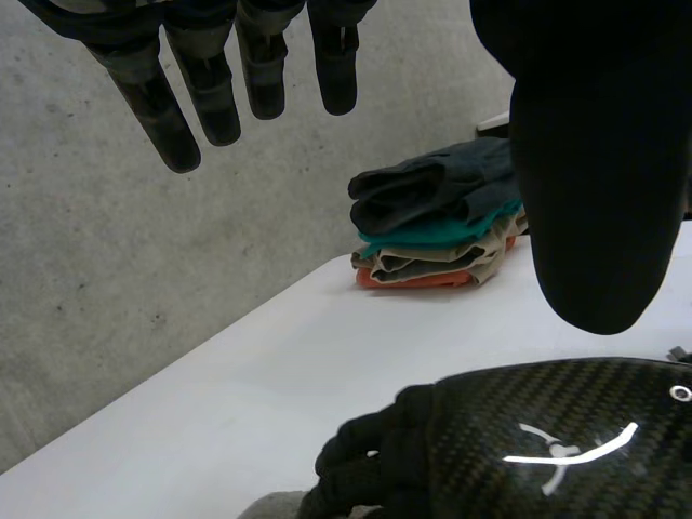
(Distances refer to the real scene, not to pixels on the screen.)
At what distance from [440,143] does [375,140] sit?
381mm

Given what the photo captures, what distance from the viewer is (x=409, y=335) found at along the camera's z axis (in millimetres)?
510

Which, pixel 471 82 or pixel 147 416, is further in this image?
pixel 471 82

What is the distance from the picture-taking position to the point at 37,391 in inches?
21.23

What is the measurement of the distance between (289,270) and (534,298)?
1.673ft

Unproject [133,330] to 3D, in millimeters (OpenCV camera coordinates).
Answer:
(-321, 101, 636)

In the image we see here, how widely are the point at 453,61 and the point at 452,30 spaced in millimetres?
119

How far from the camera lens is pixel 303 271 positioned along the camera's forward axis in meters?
0.91

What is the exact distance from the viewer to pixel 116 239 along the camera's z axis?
2.044ft

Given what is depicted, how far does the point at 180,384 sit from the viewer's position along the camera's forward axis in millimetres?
588

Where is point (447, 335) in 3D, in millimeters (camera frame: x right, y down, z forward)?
(114, 83, 483)

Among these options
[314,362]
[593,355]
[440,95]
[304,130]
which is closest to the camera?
[593,355]

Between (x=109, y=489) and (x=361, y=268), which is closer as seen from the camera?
(x=109, y=489)

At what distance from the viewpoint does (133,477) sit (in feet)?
1.34

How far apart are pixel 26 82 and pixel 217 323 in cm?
43.9

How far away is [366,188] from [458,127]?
1.10m

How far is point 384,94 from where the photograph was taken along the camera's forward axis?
3.874ft

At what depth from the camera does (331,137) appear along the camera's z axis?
1.00m

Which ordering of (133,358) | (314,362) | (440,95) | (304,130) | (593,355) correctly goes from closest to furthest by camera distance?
1. (593,355)
2. (314,362)
3. (133,358)
4. (304,130)
5. (440,95)

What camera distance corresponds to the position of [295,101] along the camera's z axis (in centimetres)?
91.8

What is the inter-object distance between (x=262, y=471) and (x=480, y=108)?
1695mm

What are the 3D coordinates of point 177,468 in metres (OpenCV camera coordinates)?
(-0.161, 0.195, 0.400)

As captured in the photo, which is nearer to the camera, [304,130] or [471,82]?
[304,130]
